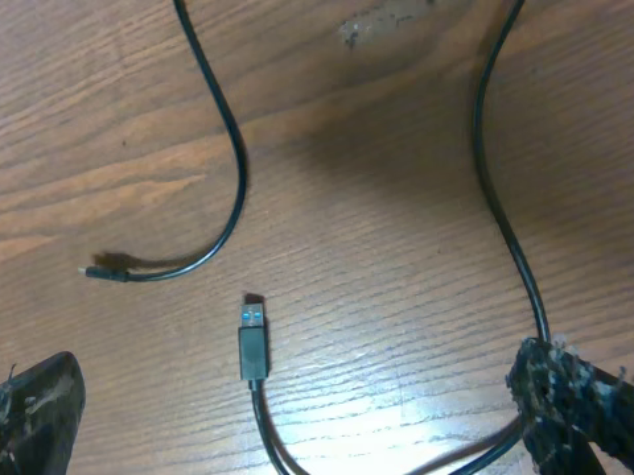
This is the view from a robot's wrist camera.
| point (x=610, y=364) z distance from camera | 203 mm |
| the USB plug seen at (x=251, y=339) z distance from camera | 224 mm |
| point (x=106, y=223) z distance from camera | 249 mm |
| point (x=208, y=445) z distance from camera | 233 mm |
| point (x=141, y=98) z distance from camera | 249 mm |
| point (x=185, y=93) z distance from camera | 244 mm |
